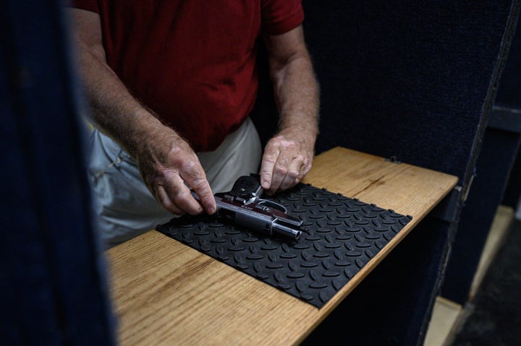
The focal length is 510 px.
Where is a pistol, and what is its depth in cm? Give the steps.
Pixel: (255, 209)
Opposite edges: (192, 192), (300, 232)
Apparent size = sqrt((300 - 192)^2 + (232 - 192)^2) = 115 px
Physical size: about 17.4 cm
Depth = focal length * physical size / apparent size = 510 * 17.4 / 115 = 77.2 cm
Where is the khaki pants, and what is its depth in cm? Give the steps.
Pixel: (133, 193)
Opposite edges: (92, 204), (260, 149)
Apparent size = sqrt((260 - 92)^2 + (204 - 149)^2) = 177 px
Physical size: about 40.3 cm
Depth = focal length * physical size / apparent size = 510 * 40.3 / 177 = 116.1 cm
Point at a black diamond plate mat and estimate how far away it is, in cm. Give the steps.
Pixel: (305, 256)
Opposite edges: (159, 230), (411, 217)
Apparent size = sqrt((411 - 159)^2 + (230 - 217)^2) = 252 px
Physical size: about 36.4 cm
Depth = focal length * physical size / apparent size = 510 * 36.4 / 252 = 73.7 cm
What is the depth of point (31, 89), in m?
0.39
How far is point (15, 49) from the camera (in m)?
0.39
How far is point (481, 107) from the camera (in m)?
0.99
